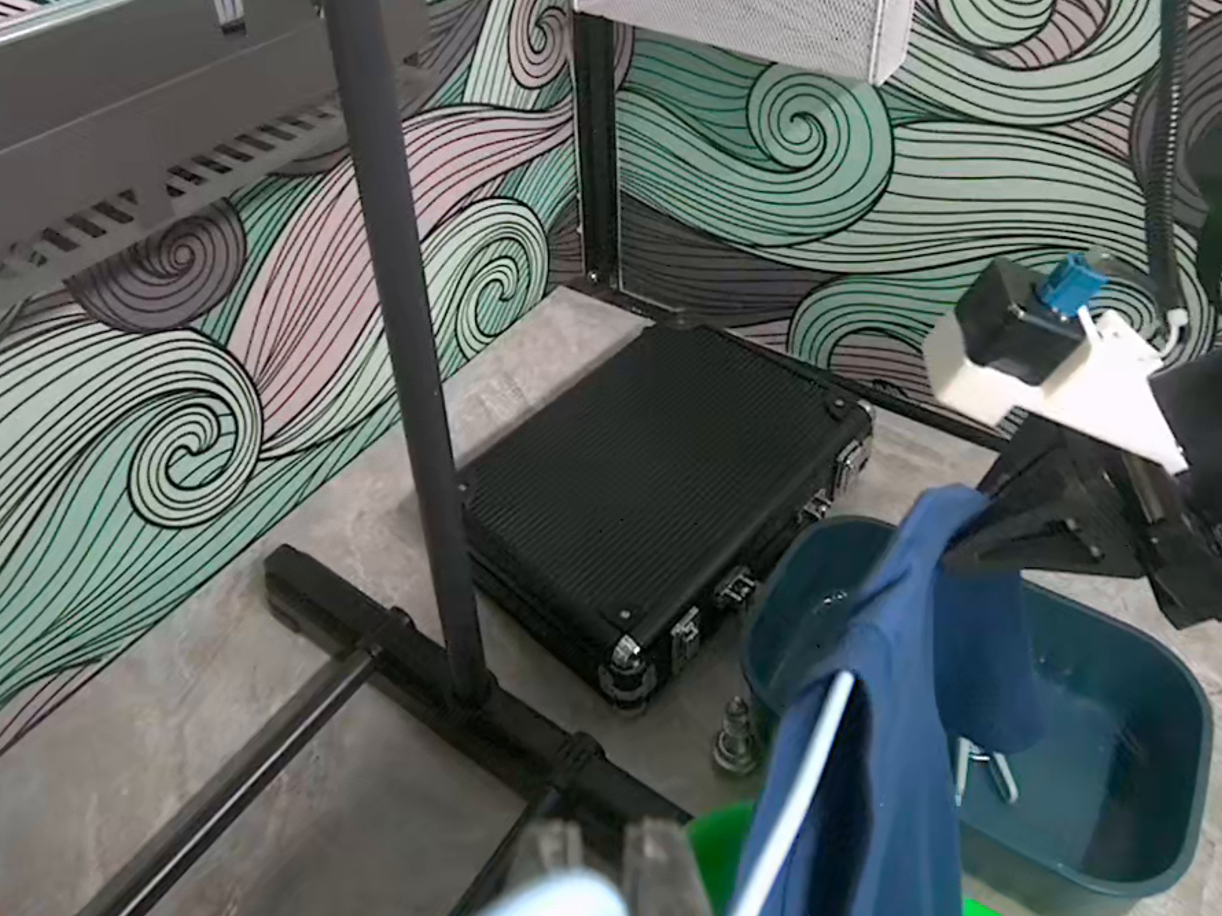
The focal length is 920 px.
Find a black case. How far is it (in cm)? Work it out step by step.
Location: (647, 497)
Edge pixels: (558, 397), (761, 576)
Apparent size = √((761 - 558)² + (576 - 397)²) = 271 px
True size ≈ 20.2 cm
Depth = focal length · true size / apparent size = 920 · 20.2 / 271 = 68.6 cm
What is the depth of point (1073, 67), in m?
0.668
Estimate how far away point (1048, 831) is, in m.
0.525
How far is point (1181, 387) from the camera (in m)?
0.349
